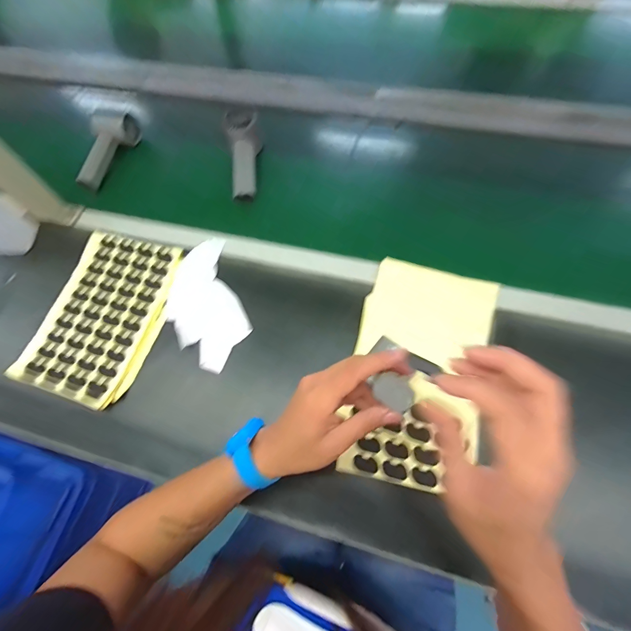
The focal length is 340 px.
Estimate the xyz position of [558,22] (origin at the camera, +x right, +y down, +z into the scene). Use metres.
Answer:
(0.961, -1.157, 1.334)

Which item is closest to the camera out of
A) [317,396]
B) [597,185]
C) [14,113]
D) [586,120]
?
[317,396]

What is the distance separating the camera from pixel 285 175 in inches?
25.60

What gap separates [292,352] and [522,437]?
310 mm

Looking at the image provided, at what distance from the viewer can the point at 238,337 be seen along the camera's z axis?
454mm

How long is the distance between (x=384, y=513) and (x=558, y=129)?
71.9cm

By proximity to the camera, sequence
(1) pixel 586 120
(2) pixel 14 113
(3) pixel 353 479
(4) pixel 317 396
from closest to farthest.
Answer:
(4) pixel 317 396
(3) pixel 353 479
(1) pixel 586 120
(2) pixel 14 113

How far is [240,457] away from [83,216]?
1.635ft

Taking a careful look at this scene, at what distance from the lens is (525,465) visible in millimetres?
188

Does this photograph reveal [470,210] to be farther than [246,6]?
No

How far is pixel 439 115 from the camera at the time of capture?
640 mm

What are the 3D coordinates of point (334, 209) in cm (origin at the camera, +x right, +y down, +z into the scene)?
(4.1, -22.9, 73.1)

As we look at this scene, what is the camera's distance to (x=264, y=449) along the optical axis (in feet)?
0.94

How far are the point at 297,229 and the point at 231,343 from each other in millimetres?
366

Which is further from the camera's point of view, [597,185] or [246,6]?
[246,6]

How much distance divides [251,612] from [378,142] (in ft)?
2.33

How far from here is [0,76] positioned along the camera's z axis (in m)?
0.77

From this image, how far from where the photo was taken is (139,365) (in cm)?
45.1

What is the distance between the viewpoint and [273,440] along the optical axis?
283 millimetres

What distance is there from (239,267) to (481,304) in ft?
1.08

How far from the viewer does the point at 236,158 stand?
1.800ft

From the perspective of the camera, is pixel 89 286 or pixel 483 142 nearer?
pixel 89 286

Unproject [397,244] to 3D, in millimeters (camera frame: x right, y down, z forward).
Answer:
(195, -168, 800)
